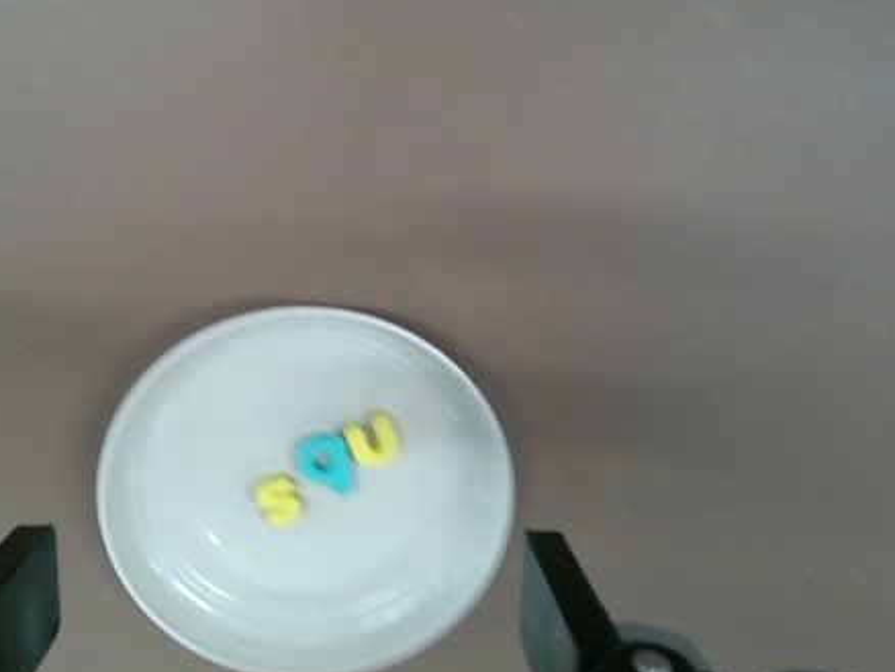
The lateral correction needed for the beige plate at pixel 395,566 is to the right.
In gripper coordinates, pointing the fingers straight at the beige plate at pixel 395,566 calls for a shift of 3.7 centimeters right and 12.8 centimeters down.
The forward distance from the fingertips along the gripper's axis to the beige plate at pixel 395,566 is 23.4 centimeters.
